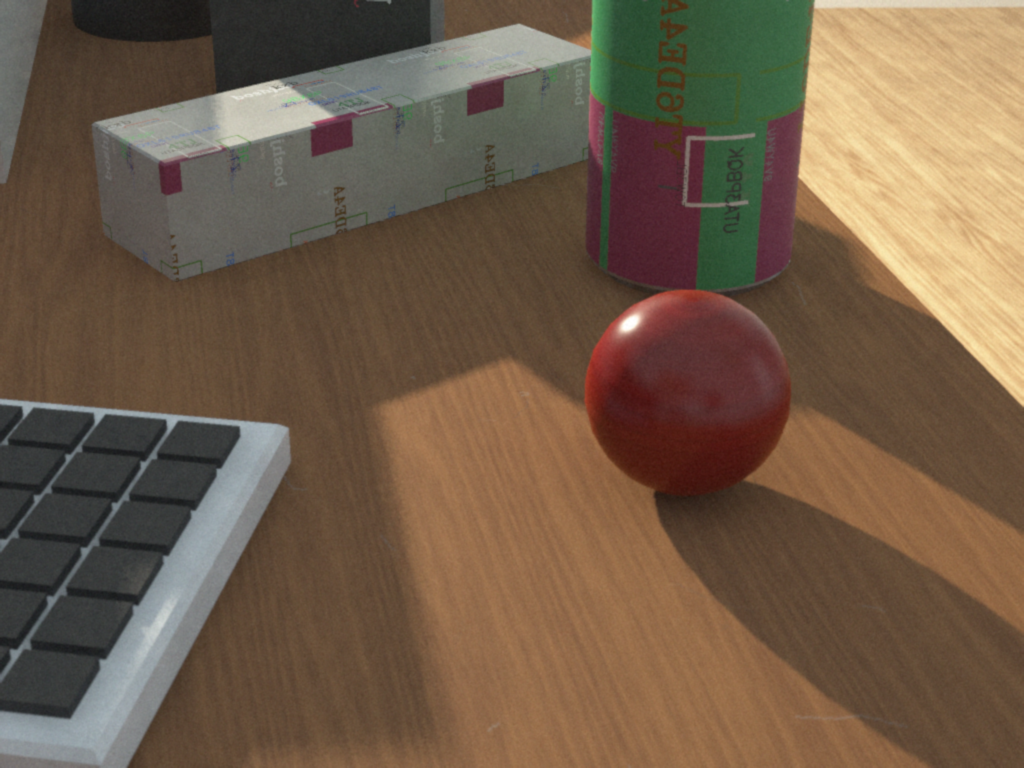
Find the real distance, not the image one, between the box at [339, 148] and the ball at [688, 392].
=> 0.202 m
Find the real distance, not the image one, between the surface at [311, 437] and the surface at [739, 146].
=> 0.155 m
Find the real distance, not the image one, between the surface at [995, 39] and the surface at [114, 429].
=> 3.286 m
Find the real distance, not the image one, between the surface at [766, 50] and the surface at [738, 540].
=> 0.157 m
